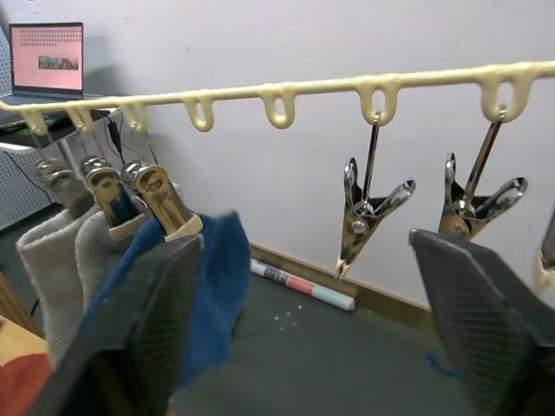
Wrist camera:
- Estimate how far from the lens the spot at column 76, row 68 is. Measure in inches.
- 41.6 in
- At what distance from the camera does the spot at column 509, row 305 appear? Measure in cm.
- 6.5 cm
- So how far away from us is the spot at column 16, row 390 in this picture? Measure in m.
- 0.291 m
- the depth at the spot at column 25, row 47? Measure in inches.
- 44.1 in
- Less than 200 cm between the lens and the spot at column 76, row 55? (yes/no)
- yes
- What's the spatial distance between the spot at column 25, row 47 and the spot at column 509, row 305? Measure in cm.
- 148.6 cm
